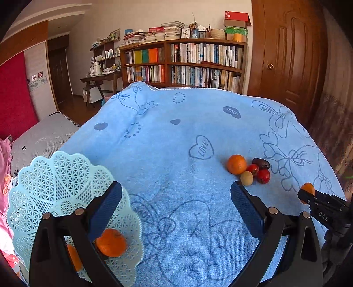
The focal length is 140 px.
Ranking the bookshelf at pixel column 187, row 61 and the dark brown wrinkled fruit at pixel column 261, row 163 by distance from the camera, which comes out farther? the bookshelf
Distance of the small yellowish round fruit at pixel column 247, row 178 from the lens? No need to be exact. roughly 22 cm
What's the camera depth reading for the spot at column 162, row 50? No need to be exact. roughly 130 cm
